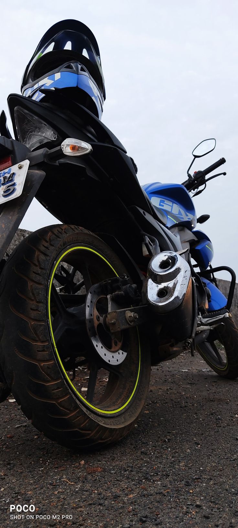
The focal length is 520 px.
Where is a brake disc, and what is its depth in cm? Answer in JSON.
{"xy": [100, 330], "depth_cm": 140.2}
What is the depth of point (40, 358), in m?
1.110
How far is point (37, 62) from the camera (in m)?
1.466
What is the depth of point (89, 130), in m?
1.392
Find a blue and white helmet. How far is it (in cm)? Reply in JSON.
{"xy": [66, 66], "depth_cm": 140.5}
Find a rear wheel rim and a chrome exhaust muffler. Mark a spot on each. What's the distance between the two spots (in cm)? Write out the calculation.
Rear wheel rim: at (89, 356), depth ≈ 134.0 cm
Chrome exhaust muffler: at (171, 292), depth ≈ 138.1 cm
Difference in the image plane ≈ 27.3 cm
Depth difference = 138.1 - 134.0 = 4.1 cm
Total distance = sqrt(difference in the image plane^2 + depth difference^2) = sqrt(27.3^2 + 4.1^2) = 27.6 cm
